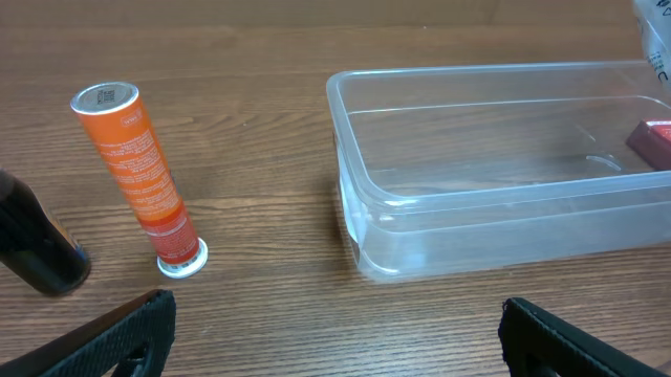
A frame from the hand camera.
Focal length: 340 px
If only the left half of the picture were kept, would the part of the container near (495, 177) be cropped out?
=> yes
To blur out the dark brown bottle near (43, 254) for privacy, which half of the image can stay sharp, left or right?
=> right
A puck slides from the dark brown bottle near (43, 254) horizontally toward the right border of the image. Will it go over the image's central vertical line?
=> yes
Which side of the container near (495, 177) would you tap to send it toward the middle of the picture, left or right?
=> right
